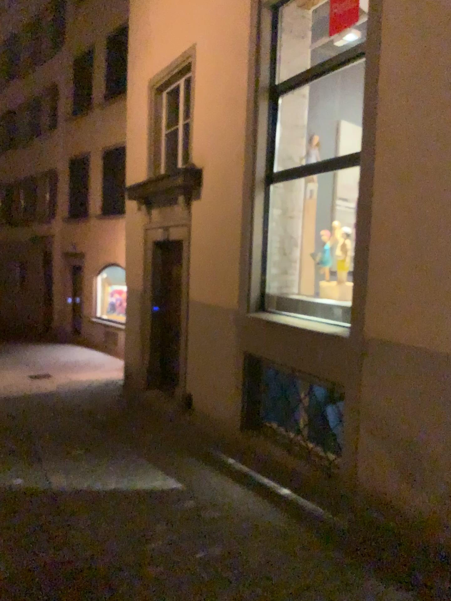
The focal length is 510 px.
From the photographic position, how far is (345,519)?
3.50m

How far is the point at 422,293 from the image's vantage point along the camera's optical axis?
10.5 feet

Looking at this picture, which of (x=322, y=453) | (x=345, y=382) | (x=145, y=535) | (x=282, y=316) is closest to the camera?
(x=145, y=535)

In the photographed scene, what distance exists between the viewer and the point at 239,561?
118 inches

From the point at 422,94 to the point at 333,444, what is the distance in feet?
8.79

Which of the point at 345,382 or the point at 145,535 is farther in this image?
the point at 345,382

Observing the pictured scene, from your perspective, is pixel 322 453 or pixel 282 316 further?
pixel 282 316

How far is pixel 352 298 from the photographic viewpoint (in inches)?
146

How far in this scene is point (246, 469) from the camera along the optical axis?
4.45 metres

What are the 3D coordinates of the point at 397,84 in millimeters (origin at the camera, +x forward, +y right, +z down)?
(3404, 1156, -1405)

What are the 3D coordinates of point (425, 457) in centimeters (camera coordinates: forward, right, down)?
(317, 125, 103)

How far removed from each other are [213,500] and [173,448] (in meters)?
1.20

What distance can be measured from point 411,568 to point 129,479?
2299 millimetres

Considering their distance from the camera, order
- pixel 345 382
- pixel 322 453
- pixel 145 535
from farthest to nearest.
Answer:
pixel 322 453 > pixel 345 382 > pixel 145 535

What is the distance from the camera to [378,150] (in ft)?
11.6

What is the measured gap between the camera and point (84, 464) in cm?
453

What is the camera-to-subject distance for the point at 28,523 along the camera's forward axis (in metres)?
3.47

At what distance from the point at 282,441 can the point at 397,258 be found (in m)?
2.23

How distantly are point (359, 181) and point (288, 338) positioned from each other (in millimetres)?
1498

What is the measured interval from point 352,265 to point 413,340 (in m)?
0.74

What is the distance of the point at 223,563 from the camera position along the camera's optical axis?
9.77 ft

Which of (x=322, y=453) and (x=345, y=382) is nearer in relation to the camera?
(x=345, y=382)

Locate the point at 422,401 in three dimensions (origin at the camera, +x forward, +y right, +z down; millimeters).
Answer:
(3199, 1250, 678)
